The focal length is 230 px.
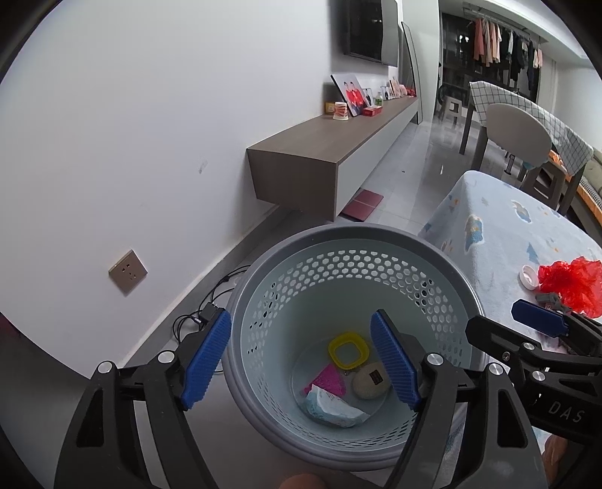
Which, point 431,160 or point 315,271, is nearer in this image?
point 315,271

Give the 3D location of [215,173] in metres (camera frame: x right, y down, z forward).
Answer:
(-0.254, -0.231, 0.624)

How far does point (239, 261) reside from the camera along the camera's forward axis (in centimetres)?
85.0

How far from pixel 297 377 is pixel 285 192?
0.554 meters

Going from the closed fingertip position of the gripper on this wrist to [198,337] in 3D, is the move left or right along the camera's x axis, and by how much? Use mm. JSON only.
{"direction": "left", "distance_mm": 42}

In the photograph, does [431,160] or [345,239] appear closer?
[345,239]

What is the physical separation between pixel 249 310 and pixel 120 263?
431mm

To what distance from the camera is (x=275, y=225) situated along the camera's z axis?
98.6 centimetres

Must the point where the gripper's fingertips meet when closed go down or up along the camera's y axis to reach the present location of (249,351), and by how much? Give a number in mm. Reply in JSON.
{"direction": "down", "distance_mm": 65}

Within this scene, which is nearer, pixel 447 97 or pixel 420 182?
pixel 420 182

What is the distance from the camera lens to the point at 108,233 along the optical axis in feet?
1.274

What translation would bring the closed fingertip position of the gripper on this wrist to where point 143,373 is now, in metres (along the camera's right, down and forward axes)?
(-0.060, 0.011, -0.067)

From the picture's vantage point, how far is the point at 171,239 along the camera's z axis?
0.565m

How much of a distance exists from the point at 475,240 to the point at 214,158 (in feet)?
2.153

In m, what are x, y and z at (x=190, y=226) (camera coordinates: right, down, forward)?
(-0.320, -0.073, 0.607)

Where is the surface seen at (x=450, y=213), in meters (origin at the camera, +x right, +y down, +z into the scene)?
(0.377, -0.097, 0.496)

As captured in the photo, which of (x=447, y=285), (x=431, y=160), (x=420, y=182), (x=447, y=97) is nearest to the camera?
(x=447, y=285)

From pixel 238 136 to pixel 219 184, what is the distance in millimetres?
164

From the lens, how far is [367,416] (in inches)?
11.44

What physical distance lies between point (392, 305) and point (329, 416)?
0.203 metres

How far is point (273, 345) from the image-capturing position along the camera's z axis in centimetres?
29.4

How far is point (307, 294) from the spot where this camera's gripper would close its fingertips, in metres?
0.198

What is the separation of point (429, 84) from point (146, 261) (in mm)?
3630

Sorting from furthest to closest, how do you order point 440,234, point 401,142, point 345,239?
point 401,142 → point 440,234 → point 345,239

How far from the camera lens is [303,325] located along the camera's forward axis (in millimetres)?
359

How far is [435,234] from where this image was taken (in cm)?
56.5

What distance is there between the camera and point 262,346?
0.258 m
